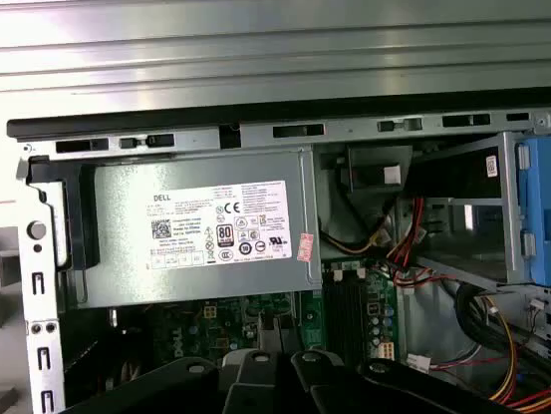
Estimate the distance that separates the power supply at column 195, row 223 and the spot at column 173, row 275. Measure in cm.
3.1 cm
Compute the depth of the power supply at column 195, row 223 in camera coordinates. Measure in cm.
21.4 cm
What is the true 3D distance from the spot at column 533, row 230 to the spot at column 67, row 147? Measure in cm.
25.4 cm
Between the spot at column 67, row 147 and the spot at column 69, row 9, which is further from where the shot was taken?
the spot at column 69, row 9
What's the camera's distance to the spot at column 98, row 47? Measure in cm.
36.1 cm
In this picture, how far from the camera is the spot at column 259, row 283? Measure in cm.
21.7 cm
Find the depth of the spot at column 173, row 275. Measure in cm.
21.3 cm
